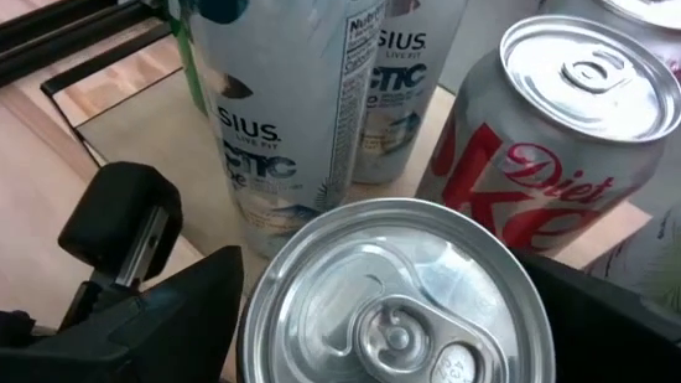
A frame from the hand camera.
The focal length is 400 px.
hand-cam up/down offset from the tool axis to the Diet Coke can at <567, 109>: up: 40 millimeters
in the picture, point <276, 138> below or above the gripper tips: above
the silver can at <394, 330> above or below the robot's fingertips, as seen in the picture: below
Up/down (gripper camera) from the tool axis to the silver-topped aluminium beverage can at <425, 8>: up
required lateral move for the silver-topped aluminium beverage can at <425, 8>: right
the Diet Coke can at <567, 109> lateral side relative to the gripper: right
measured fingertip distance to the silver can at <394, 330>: 37 millimeters
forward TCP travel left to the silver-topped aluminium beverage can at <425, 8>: 59 millimeters
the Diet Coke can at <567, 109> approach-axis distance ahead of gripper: 15 millimeters
